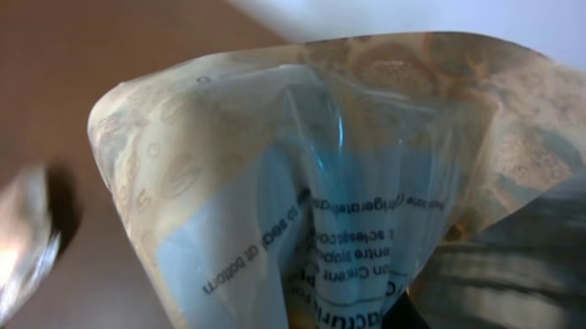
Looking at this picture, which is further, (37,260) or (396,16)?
(396,16)

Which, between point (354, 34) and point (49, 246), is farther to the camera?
point (354, 34)

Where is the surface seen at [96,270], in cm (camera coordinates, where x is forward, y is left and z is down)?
(32.7, 22.1, 11.8)

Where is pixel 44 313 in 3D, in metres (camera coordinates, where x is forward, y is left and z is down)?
(0.306, 0.260, 0.155)

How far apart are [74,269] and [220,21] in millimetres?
383

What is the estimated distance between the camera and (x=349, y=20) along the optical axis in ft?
1.259

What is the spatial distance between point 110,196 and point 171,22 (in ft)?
0.870

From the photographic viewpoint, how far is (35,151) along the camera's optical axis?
13.60 inches

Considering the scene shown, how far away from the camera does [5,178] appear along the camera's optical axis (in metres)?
0.331

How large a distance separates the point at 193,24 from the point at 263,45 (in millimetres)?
107

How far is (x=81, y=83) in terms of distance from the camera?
1.247 feet

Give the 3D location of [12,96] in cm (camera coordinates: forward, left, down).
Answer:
(35.6, 34.2, -8.3)

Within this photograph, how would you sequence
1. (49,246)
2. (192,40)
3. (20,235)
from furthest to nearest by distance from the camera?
(192,40) > (49,246) > (20,235)

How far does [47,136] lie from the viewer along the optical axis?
1.158 feet

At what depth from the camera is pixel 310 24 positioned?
16.54 inches

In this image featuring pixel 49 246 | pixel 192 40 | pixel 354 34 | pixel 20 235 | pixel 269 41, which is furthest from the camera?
pixel 269 41

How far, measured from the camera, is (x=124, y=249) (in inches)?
13.38

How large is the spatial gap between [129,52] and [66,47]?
0.076 meters

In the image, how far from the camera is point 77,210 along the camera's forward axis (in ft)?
1.112

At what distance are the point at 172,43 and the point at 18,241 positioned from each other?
30.1cm

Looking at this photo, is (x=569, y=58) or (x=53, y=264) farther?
(x=53, y=264)

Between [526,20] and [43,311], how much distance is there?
0.566 m

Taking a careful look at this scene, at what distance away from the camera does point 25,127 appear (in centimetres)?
35.0
